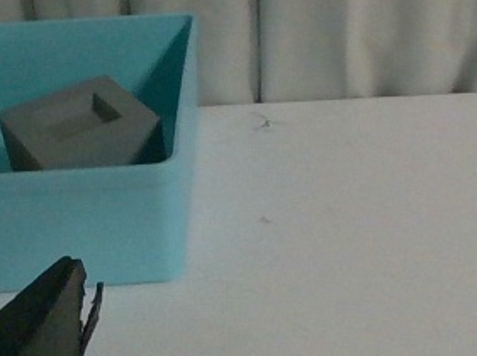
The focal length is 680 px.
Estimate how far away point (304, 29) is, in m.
0.613
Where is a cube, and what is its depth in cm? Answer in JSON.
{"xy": [89, 124], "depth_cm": 50.5}
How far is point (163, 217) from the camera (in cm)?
42.4
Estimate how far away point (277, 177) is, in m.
0.558
